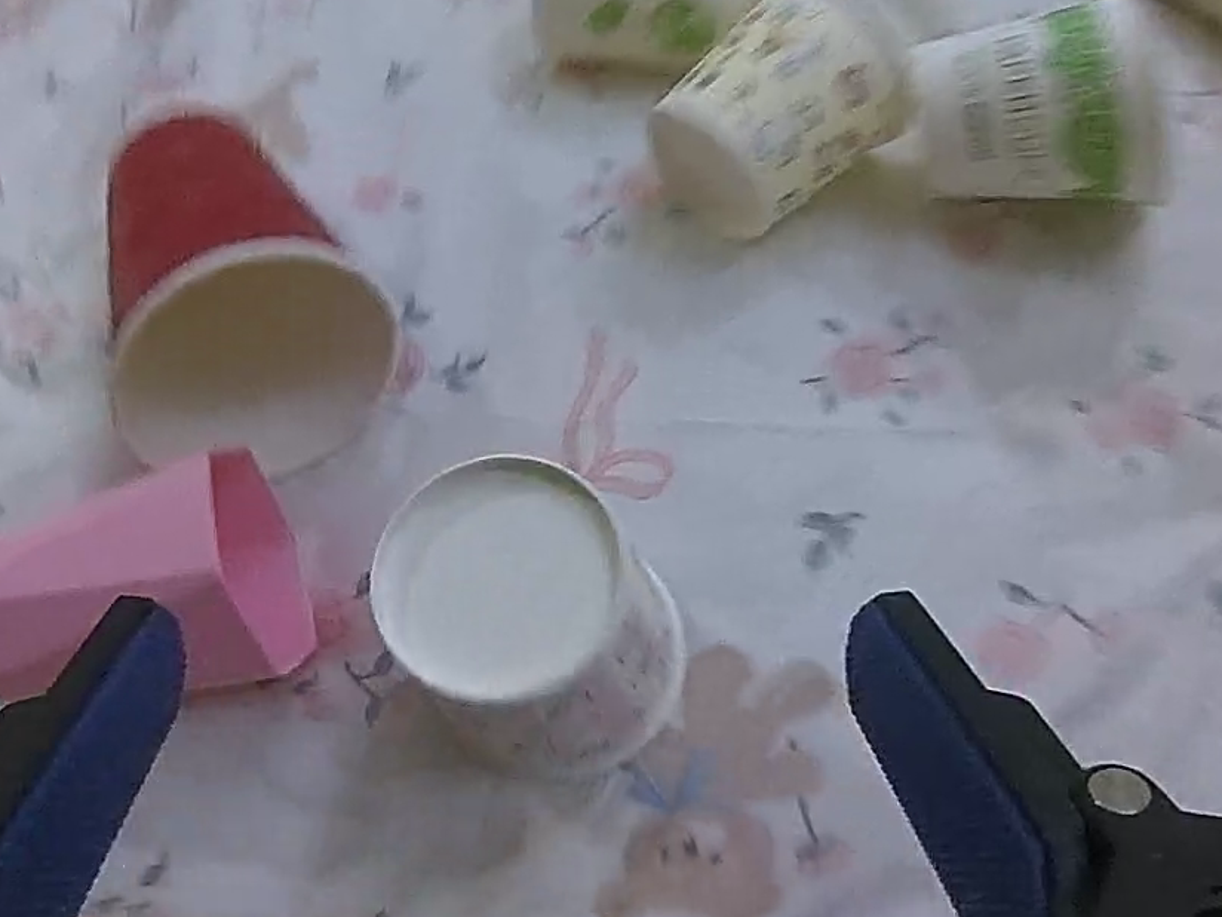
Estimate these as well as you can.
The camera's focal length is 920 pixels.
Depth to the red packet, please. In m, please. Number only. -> red packet not visible
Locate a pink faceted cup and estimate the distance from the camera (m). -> (86, 560), 0.216 metres
